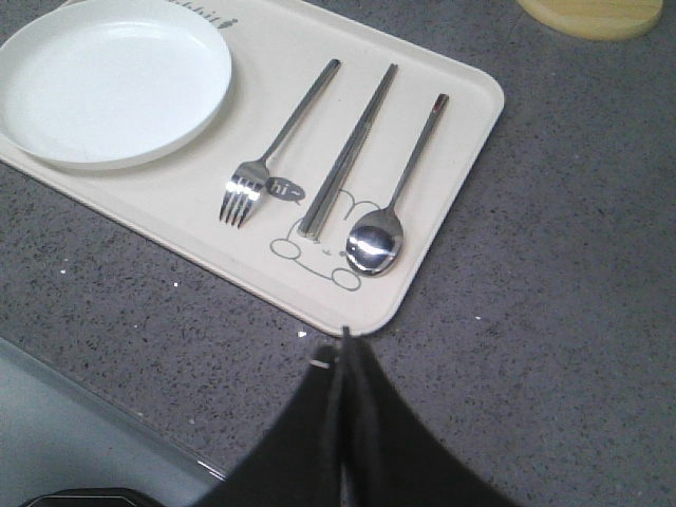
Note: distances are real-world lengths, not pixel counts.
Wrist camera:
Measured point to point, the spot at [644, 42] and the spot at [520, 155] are 20cm apart.
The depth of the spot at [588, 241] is 37cm.
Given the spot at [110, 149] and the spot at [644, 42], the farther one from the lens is the spot at [644, 42].
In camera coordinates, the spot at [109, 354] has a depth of 31cm.
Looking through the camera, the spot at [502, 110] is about 43cm away.
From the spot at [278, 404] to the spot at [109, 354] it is 11cm.
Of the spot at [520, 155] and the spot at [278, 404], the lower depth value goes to the spot at [278, 404].
